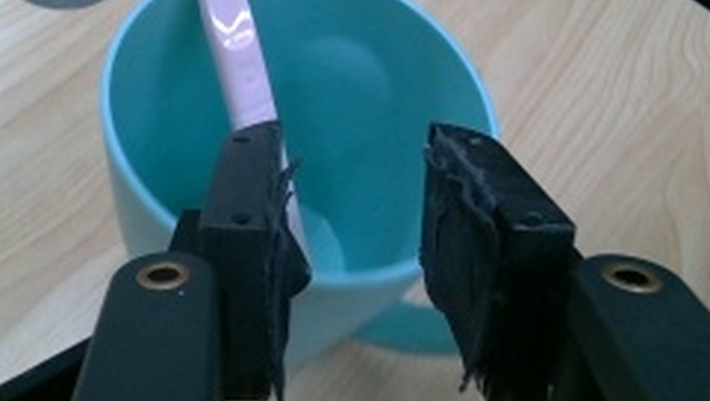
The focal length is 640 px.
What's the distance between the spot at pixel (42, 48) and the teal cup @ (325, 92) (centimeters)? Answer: 13.1 cm
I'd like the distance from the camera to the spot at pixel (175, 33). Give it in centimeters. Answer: 15.3 cm
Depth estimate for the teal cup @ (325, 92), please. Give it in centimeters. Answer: 18.9 cm
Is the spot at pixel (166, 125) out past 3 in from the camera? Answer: yes
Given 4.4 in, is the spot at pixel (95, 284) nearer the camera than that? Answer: no
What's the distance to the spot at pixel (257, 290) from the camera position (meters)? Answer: 0.077 m
